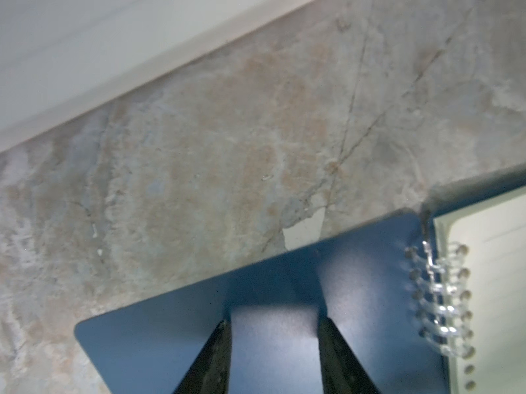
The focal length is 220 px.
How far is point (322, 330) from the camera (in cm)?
8.8
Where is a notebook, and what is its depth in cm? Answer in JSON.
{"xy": [455, 298], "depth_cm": 9.9}
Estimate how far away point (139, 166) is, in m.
0.080
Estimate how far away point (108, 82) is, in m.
0.070
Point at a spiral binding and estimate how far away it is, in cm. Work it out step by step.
Location: (440, 276)
Edges: (418, 303), (470, 297)
Size in the image = sqrt((470 - 418)^2 + (303 - 297)^2) = 52 px
True size: about 2.4 cm
Distance = focal length * true size / size in the image = 220 * 2.4 / 52 = 10.2 cm
